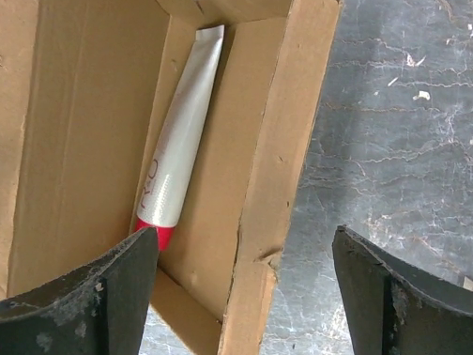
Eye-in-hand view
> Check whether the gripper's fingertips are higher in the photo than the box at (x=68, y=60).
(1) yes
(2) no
2
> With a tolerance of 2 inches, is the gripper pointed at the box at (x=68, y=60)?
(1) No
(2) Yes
1
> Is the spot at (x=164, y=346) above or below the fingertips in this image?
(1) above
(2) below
2
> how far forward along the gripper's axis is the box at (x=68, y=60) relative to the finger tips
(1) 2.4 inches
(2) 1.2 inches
1
